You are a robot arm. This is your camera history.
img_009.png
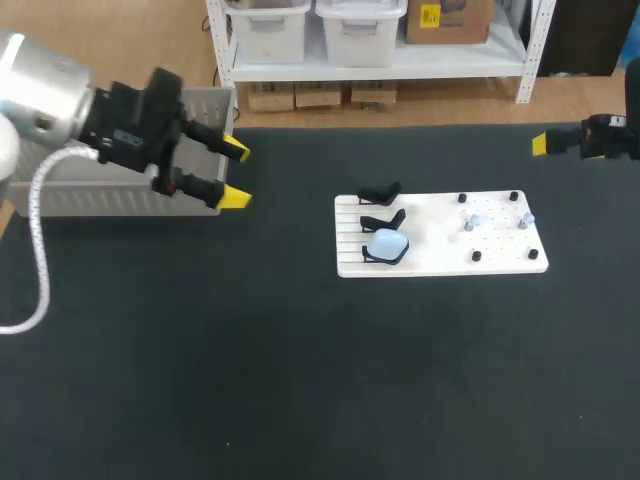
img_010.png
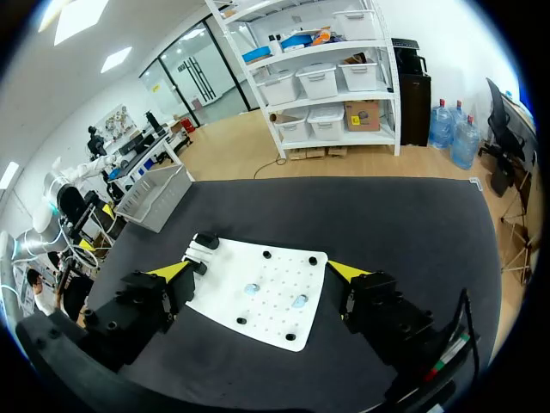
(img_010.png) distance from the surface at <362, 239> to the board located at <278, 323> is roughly 18 centimetres
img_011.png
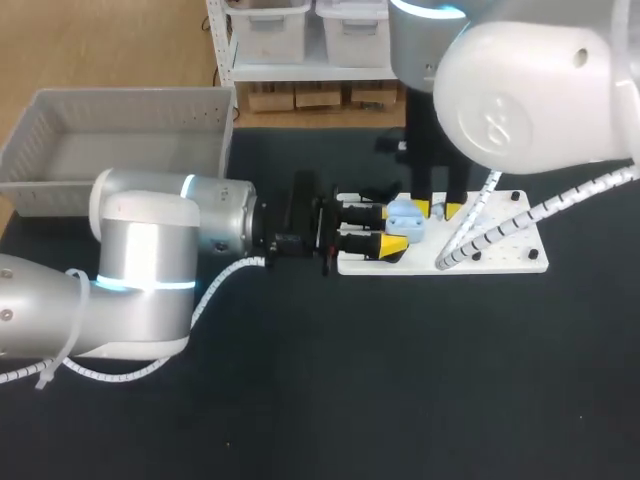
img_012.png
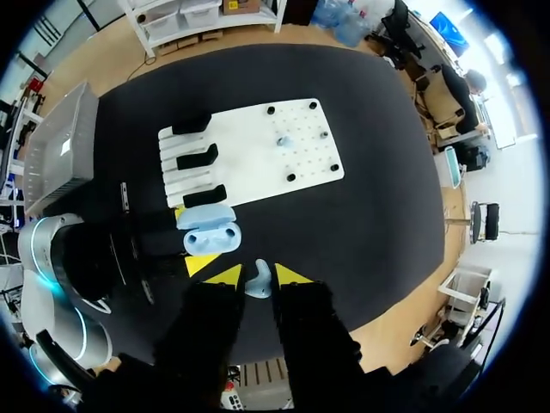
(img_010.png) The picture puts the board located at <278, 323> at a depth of 22 centimetres.
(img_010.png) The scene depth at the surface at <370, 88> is 103 centimetres.
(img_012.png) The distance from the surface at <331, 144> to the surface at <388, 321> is 47 centimetres.
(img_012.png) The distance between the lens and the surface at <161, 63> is 102 centimetres.
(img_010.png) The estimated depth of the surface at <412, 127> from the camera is 116 centimetres.
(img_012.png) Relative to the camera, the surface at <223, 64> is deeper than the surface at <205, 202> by 4 centimetres.
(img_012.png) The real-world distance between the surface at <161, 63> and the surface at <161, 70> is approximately 132 centimetres.
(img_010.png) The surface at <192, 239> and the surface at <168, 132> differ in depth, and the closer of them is the surface at <192, 239>.
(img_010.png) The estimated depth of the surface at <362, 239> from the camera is 26 centimetres.
